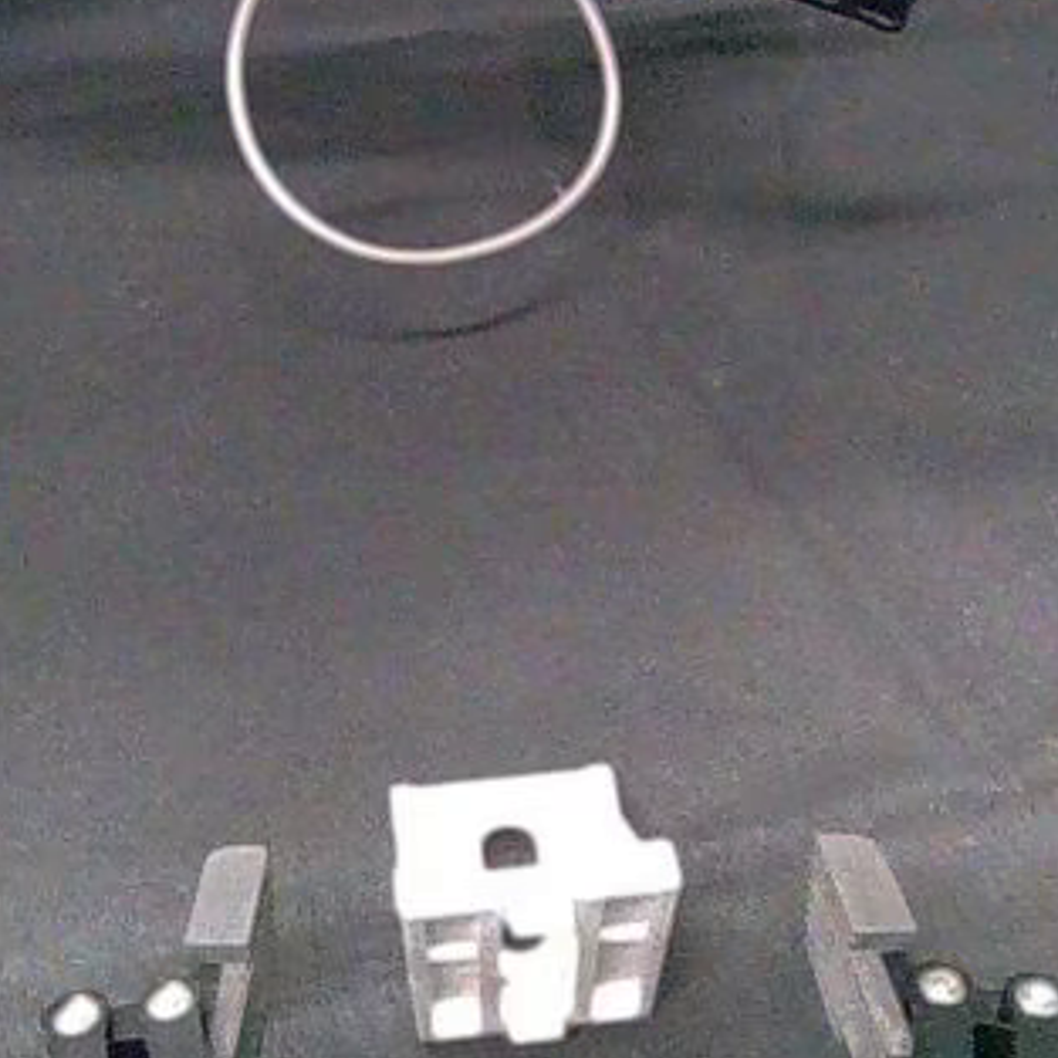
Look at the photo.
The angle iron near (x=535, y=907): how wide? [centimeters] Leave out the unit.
3.5
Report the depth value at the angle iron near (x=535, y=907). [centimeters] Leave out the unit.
16.3
